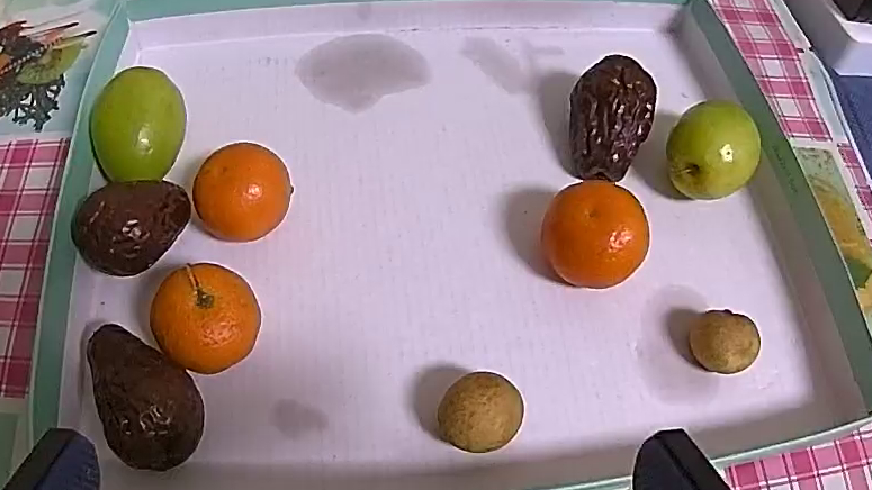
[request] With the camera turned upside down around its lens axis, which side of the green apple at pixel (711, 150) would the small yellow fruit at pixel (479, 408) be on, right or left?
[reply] right
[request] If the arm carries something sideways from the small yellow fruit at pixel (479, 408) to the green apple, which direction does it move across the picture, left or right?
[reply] right
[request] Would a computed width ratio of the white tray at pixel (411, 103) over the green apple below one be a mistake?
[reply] yes
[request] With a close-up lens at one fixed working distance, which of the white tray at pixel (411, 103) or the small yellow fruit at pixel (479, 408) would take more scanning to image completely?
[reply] the white tray
